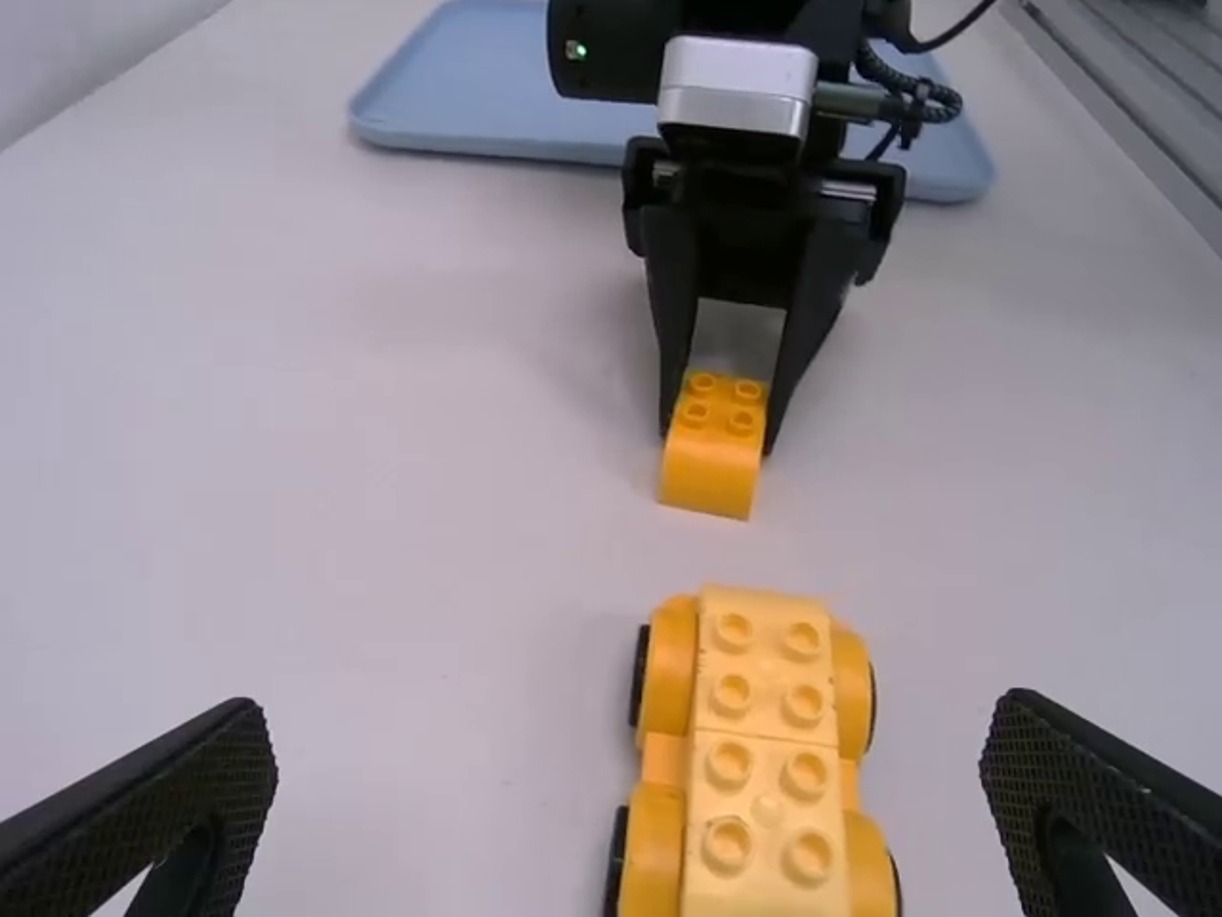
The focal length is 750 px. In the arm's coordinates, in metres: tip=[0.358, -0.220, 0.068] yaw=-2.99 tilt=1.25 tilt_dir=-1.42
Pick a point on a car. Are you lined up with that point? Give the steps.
Car: at (764, 765)
Where the gripper would land if it went straight down: (631, 907)
Offset right in the image: about 0.028 m
Offset up in the image: about 0.025 m
Image right, in the arm's axes = (cos(yaw), sin(yaw)) = (cos(-2.99), sin(-2.99)) = (-0.989, -0.151)
Image up, in the arm's axes = (-sin(yaw), cos(yaw)) = (0.151, -0.989)
Move = offset right * image right + offset up * image up = 0.028 * (-0.989, -0.151) + 0.025 * (0.151, -0.989) = (-0.024, -0.029) m
New position = tip + move = (0.358, -0.220) + (-0.024, -0.029) = (0.334, -0.249) m
Length of the move = sqrt((-0.024)^2 + (-0.029)^2) = 0.038 m
Lined up (within 0.02 m)? 0.038 >= 0.02, so no
